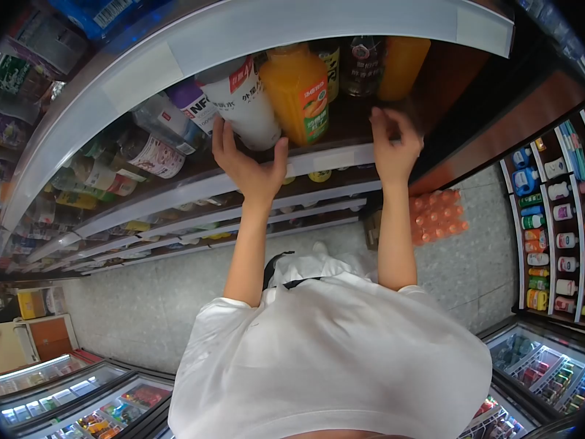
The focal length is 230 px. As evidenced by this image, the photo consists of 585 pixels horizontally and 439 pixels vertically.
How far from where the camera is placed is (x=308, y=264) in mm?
477

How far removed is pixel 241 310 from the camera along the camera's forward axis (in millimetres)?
337

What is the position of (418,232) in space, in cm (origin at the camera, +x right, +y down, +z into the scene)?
(43.3, 4.0, 68.5)

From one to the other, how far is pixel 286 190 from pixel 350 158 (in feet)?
0.987

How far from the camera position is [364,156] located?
0.349 metres

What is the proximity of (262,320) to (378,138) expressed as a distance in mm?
271

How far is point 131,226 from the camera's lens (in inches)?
24.48

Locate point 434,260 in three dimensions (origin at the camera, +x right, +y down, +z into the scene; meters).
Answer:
(0.950, 0.267, 1.269)

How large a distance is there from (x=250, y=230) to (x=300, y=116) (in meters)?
0.190

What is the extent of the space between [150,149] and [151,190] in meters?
0.160

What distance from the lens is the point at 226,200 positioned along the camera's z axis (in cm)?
64.9

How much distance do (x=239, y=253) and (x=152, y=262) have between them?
1737 millimetres

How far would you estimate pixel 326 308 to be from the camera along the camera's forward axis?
0.264 meters

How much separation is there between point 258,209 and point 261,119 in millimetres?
137

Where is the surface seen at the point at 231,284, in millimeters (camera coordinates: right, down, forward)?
(-108, 114, 374)

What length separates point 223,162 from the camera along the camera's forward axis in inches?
11.69

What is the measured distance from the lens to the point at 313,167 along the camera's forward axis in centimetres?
35.9

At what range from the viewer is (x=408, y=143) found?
248mm
